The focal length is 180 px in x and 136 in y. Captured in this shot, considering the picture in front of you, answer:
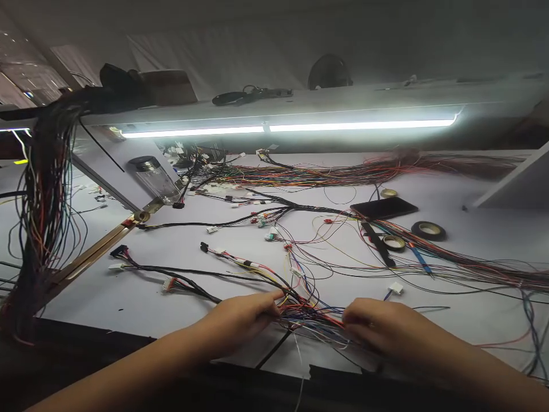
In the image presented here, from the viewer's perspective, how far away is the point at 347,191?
58.9cm

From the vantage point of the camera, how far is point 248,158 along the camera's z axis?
92.4 cm

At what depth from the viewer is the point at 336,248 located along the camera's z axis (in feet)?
1.352

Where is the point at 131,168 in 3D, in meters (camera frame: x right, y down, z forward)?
(-0.404, -0.144, 0.513)

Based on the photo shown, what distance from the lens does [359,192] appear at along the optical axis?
58.2 centimetres

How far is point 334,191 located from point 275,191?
7.80 inches

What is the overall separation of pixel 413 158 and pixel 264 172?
23.22 inches

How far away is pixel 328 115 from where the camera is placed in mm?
278

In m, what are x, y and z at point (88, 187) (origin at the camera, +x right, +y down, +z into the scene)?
(-0.813, -0.113, 0.796)

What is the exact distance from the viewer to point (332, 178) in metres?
0.658

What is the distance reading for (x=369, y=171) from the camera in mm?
667

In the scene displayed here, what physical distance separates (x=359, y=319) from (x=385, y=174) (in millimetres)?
607

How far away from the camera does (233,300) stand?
0.898ft

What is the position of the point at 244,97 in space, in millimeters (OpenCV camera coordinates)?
(-51, -247, 306)

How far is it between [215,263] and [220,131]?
0.353m

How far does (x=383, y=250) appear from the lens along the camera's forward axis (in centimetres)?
39.9

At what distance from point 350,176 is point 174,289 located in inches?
26.29
